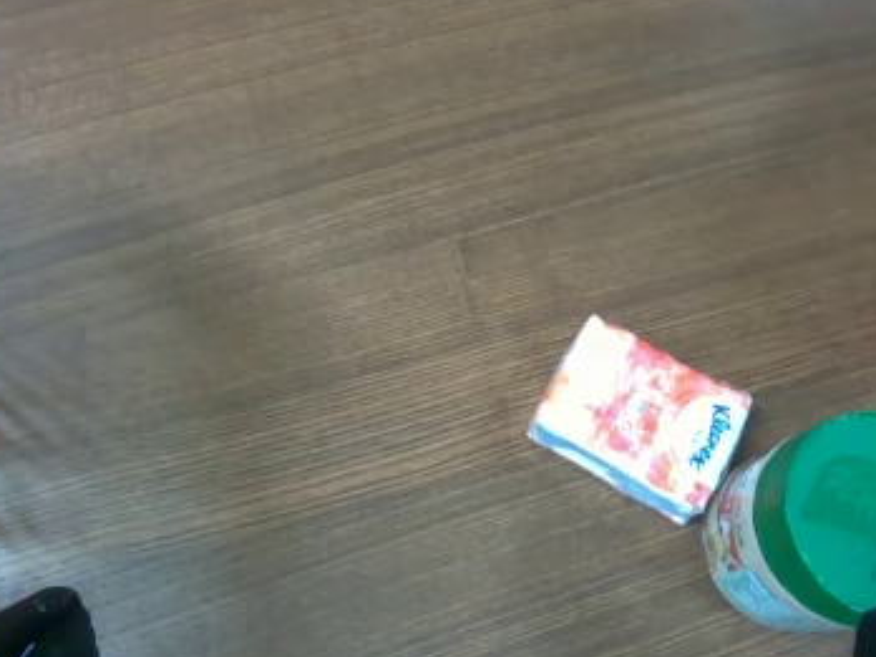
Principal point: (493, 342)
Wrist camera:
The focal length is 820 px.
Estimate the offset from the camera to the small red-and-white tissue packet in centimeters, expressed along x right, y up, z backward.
(5.6, -2.9, -31.6)
